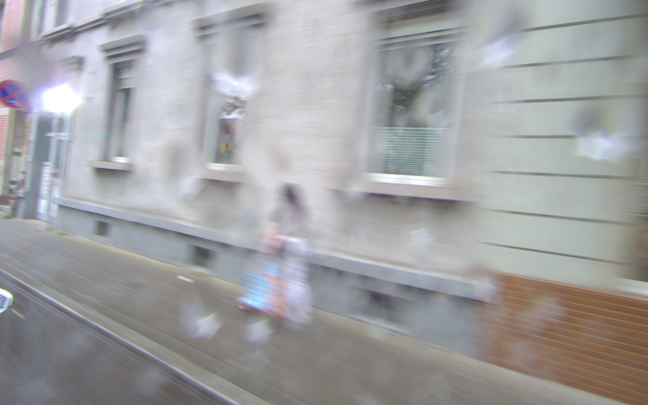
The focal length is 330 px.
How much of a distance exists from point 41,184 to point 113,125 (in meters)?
3.78

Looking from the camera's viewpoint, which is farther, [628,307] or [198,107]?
[198,107]

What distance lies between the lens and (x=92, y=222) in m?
7.16

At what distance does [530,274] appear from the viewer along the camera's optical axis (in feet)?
10.4

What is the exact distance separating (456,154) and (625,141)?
139cm

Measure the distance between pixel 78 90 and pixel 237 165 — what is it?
13.3ft

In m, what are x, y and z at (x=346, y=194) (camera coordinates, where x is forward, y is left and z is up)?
(4.22, -0.26, 0.21)

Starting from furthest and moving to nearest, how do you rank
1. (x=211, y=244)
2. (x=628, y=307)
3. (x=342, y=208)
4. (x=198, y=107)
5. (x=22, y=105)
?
(x=22, y=105) → (x=198, y=107) → (x=211, y=244) → (x=342, y=208) → (x=628, y=307)

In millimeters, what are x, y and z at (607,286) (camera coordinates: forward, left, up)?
(2916, -2470, -632)

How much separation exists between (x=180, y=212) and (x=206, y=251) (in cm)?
87

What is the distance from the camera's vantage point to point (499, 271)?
333 cm

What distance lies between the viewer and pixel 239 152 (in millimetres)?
8366

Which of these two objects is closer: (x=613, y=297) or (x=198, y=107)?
(x=613, y=297)

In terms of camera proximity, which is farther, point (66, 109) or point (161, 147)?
point (66, 109)

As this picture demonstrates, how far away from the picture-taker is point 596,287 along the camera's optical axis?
2.96 m

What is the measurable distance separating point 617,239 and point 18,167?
14.3 meters

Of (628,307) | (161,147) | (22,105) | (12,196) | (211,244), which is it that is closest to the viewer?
(628,307)

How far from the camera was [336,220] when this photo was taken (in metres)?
4.26

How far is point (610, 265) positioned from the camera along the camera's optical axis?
2930 mm

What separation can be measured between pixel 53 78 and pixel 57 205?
3.33 m

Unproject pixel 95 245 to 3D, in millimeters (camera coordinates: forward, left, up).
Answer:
(6760, 4670, -666)

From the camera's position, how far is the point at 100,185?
7201 mm

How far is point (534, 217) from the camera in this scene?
3.23m
